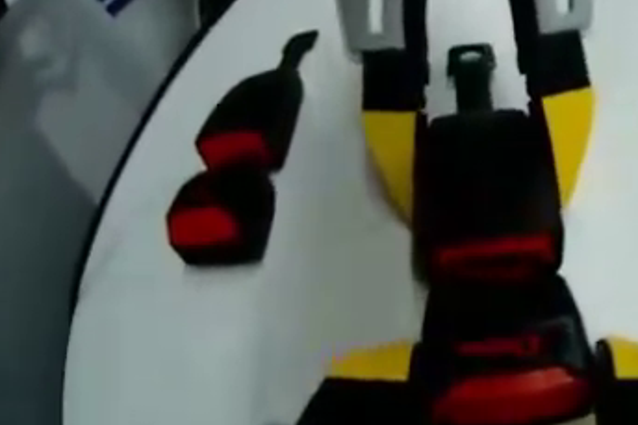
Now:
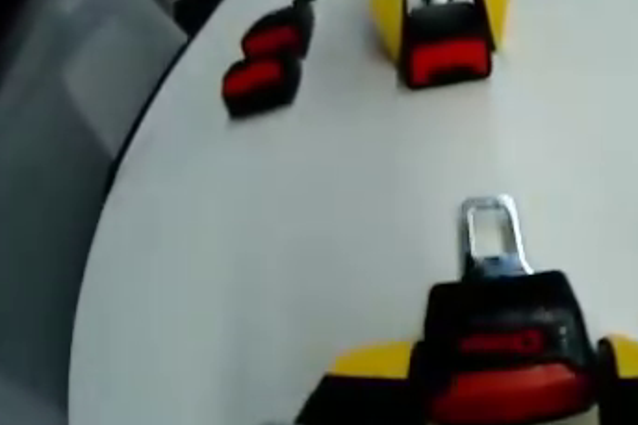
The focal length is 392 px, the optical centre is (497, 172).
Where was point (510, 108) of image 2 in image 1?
hidden
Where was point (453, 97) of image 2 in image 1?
hidden
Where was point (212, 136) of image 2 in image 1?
[168, 282]
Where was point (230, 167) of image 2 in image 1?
[190, 352]
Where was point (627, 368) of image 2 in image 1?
on the gripper
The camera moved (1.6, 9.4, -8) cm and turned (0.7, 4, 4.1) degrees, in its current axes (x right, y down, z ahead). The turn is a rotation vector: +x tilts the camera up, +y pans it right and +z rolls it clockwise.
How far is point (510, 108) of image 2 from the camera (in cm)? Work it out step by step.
In image 1: hidden, so can't triangulate
Depth by eye ≈ 21.0 cm
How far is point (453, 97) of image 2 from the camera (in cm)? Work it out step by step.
In image 1: hidden, so can't triangulate
Depth by eye ≈ 21.8 cm
